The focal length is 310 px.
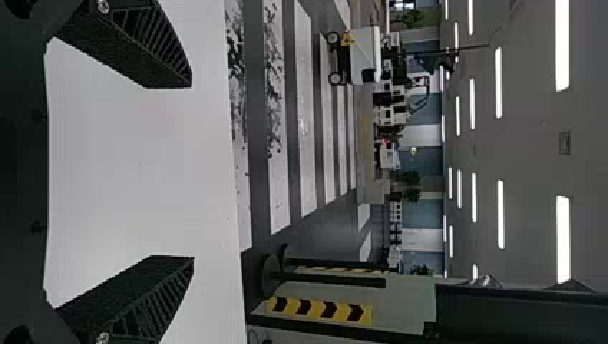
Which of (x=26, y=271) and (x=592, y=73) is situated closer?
(x=26, y=271)

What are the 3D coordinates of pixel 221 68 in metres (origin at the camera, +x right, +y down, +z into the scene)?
(-0.154, -0.181, 0.548)

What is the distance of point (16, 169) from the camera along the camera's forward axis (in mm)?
95

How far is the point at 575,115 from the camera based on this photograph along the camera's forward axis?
3.11 meters

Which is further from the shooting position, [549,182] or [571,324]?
[549,182]

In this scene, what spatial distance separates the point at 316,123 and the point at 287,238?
153.7 cm

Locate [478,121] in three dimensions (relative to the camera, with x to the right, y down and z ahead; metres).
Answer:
(4.004, -1.174, 7.328)

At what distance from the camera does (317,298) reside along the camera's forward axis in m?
2.40

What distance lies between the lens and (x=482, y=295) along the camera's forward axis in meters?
1.34

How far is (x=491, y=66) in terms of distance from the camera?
614.4 centimetres

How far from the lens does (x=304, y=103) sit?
133.09 inches

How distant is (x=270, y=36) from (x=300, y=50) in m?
0.76

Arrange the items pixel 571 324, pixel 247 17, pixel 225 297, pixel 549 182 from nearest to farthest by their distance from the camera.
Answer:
pixel 225 297
pixel 571 324
pixel 247 17
pixel 549 182

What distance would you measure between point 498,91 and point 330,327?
5720 millimetres

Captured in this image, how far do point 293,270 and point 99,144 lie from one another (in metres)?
2.66

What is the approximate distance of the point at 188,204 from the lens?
46.1 centimetres

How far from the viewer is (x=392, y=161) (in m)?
9.08

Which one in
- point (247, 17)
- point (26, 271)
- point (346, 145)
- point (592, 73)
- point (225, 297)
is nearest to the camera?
point (26, 271)

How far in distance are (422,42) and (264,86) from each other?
1038.9 centimetres

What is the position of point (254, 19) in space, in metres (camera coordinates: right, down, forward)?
(-0.402, -1.120, 2.293)

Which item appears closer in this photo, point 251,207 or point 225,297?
point 225,297

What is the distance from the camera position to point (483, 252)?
684.6cm

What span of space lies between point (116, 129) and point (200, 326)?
317 millimetres
